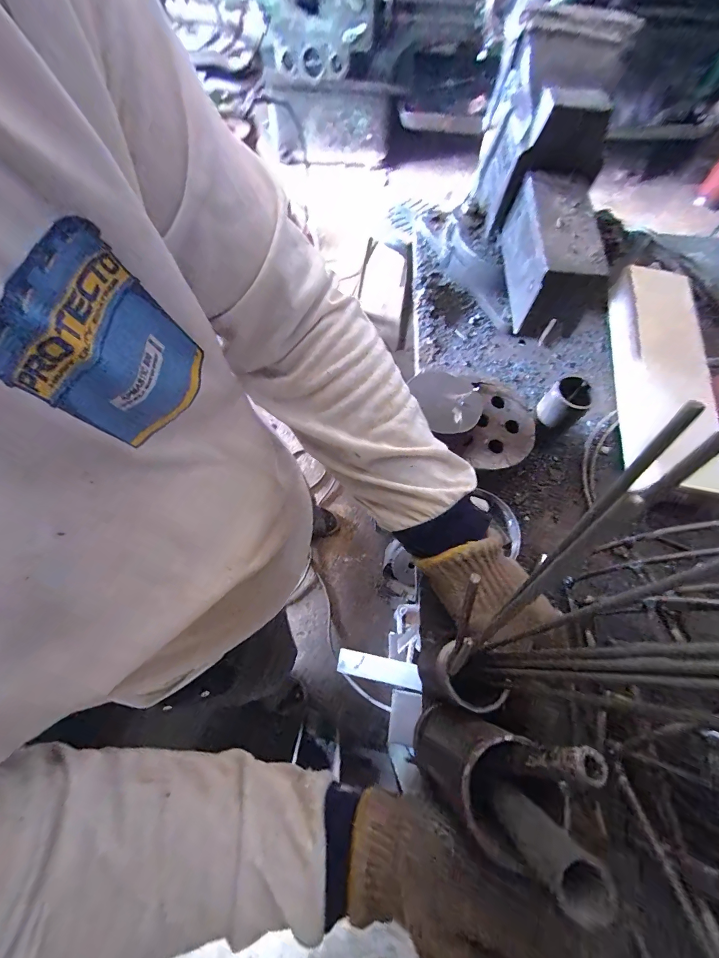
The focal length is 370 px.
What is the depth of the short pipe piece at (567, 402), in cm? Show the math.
Edge pixels: (537, 403), (591, 403)
True size ≈ 5.4 cm
Size in pixels = 591 − 537 = 54 px
Depth = focal length × true size ÷ size in pixels = 370 × 5.4 ÷ 54 = 37.0 cm
